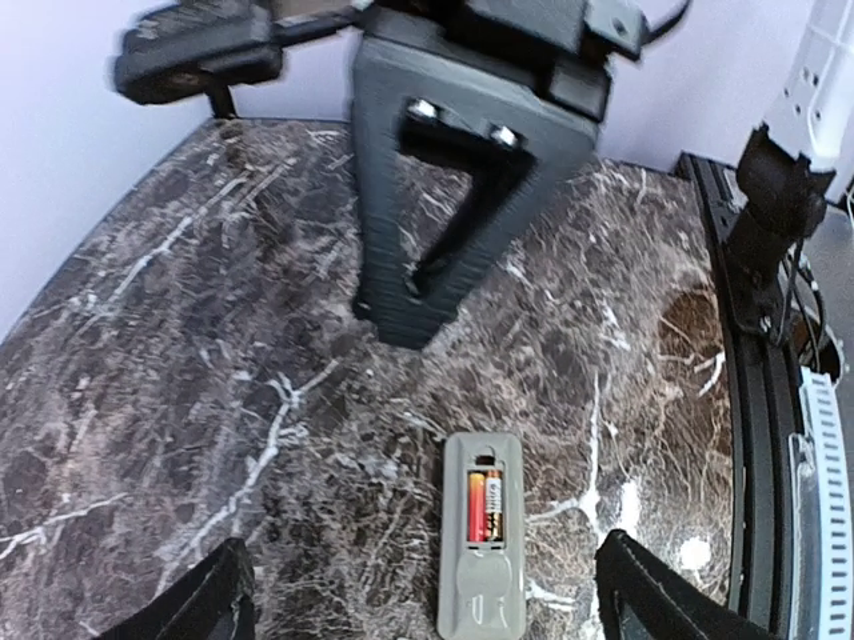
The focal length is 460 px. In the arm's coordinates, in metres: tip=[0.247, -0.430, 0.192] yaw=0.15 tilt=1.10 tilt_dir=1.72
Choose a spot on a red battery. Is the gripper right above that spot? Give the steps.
Red battery: pixel (475, 479)
Spot straight below the gripper: (431, 608)
Error right in the picture ~ 0.029 m
Error up in the picture ~ 0.077 m
Picture right, in the arm's axes = (cos(yaw), sin(yaw)) = (cos(0.15), sin(0.15)) = (0.989, 0.149)
Picture up, in the arm's axes = (-sin(yaw), cos(yaw)) = (-0.149, 0.989)
Move = error right * picture right + error up * picture up = 0.029 * (0.989, 0.149) + 0.077 * (-0.149, 0.989) = (0.017, 0.080) m
Goal = tip + move = (0.247, -0.430) + (0.017, 0.080) = (0.264, -0.350) m
Distance to move = sqrt(0.017**2 + 0.080**2) = 0.082 m
Lined up (within 0.02 m)? 0.082 >= 0.02, so no
